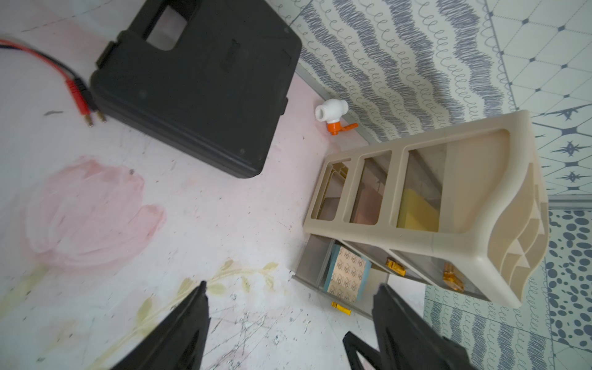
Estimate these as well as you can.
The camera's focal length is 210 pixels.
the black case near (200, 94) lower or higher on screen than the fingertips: Higher.
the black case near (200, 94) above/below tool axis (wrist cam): Up 6.3 centimeters.
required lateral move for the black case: Left.
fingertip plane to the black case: 18.5 centimeters.
